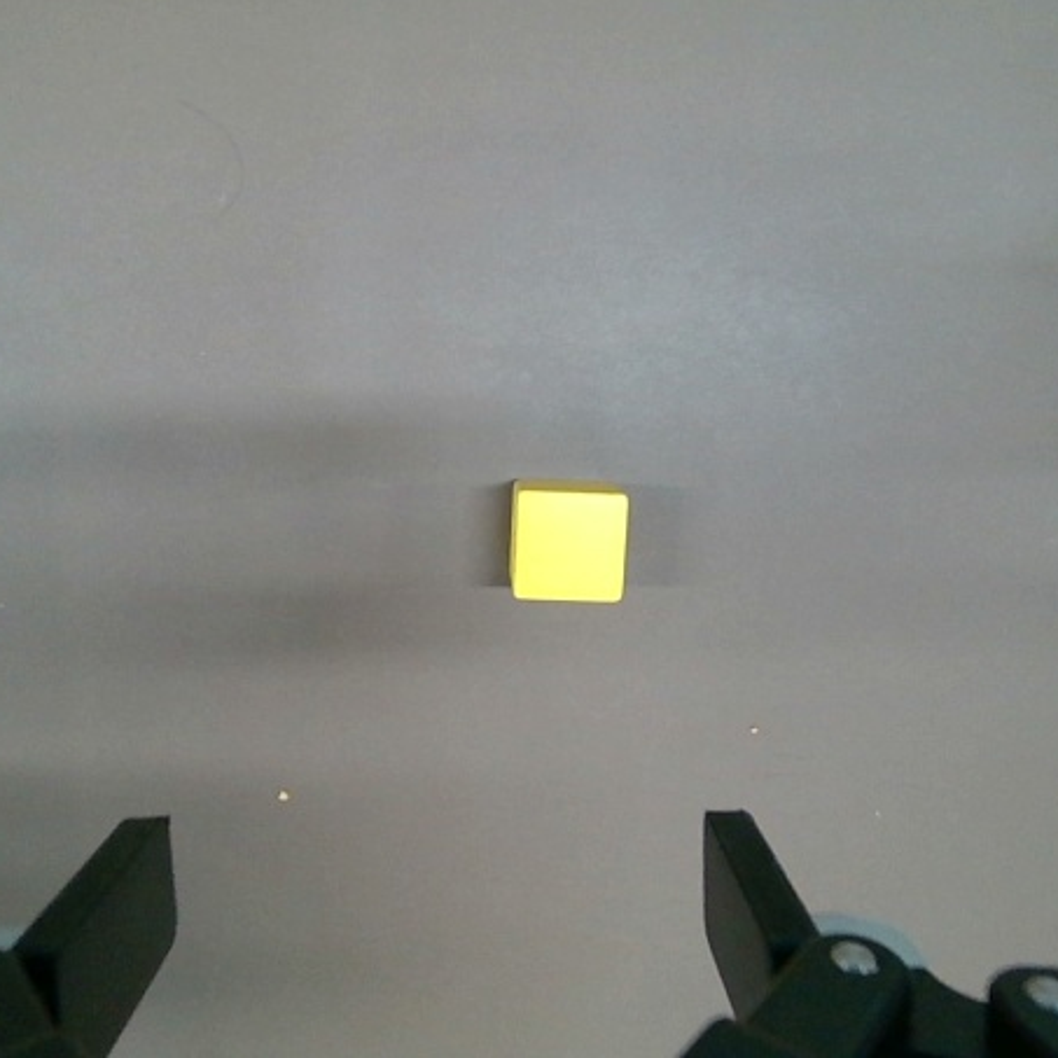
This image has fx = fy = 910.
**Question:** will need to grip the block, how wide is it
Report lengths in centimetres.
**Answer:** 5.2 cm

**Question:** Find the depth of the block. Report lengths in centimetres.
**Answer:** 40.5 cm

